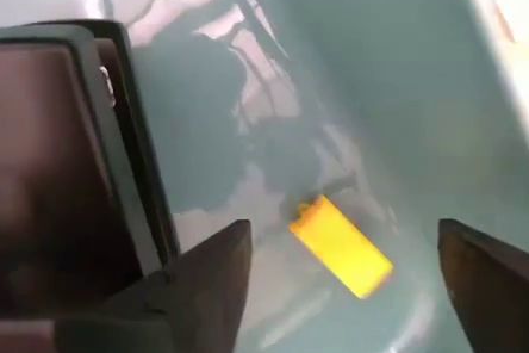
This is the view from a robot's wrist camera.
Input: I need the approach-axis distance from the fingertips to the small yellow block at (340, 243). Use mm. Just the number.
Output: 31
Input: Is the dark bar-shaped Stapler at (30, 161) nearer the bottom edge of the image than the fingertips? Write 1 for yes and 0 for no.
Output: 0
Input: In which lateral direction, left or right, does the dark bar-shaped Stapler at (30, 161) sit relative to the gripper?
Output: left
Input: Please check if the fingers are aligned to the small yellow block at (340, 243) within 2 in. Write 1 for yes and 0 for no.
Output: 1
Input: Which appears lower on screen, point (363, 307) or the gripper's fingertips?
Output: point (363, 307)
